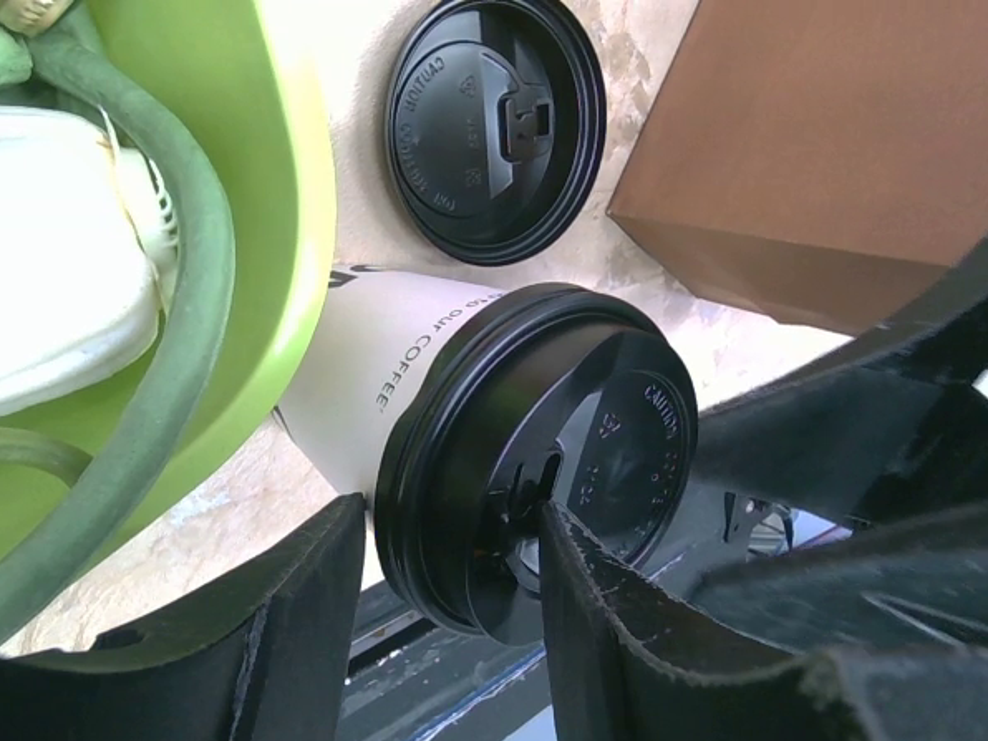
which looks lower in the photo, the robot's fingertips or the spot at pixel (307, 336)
the robot's fingertips
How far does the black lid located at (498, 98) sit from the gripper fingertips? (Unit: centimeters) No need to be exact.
16
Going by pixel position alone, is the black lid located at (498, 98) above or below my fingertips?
above
